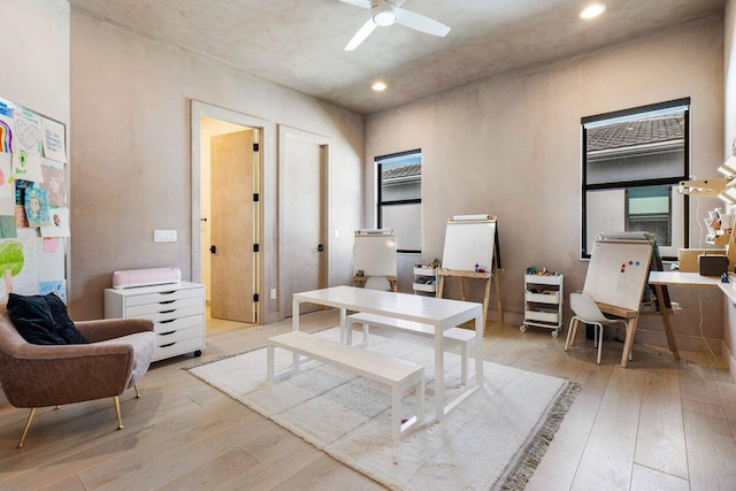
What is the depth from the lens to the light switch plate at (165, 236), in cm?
376.4
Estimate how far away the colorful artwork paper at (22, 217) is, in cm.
255.5
